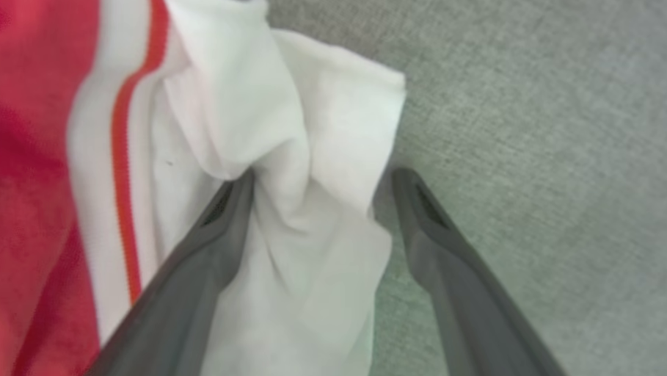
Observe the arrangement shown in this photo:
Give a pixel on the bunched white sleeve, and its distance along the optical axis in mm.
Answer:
[289, 139], 86 mm

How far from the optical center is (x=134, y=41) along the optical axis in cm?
7.2

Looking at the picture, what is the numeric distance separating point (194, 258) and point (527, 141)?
0.090 m

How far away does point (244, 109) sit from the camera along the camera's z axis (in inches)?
3.07

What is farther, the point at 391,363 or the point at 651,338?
the point at 651,338

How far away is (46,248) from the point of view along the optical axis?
0.282 ft

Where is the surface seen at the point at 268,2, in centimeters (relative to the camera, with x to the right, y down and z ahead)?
(-1.4, -4.0, 7.4)

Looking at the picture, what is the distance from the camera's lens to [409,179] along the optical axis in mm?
95

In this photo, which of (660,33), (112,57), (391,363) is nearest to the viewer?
(112,57)

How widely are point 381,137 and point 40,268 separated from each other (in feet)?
0.304

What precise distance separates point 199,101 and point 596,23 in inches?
4.03

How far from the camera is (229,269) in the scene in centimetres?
8.4

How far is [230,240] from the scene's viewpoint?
0.084 meters

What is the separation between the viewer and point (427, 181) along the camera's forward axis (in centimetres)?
9.9

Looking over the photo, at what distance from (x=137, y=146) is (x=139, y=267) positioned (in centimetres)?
3.2

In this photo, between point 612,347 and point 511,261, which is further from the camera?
point 612,347

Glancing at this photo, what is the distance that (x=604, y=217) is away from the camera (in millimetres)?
116

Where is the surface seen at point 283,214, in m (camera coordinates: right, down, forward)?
(-0.013, 0.007, 0.095)
